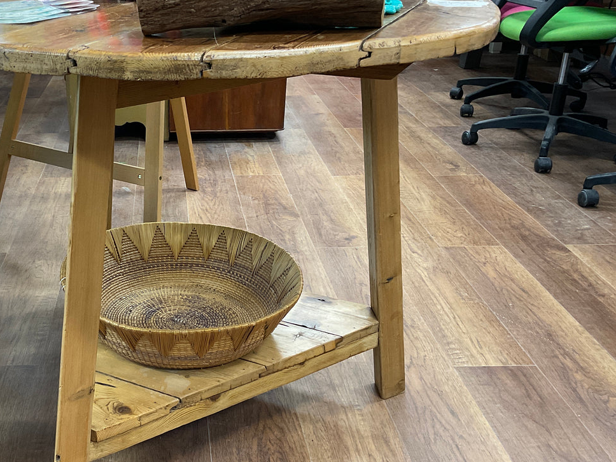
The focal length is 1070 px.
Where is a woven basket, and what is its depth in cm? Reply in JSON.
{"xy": [193, 292], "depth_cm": 206.2}
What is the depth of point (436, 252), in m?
2.562
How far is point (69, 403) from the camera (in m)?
1.603
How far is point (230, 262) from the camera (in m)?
2.114
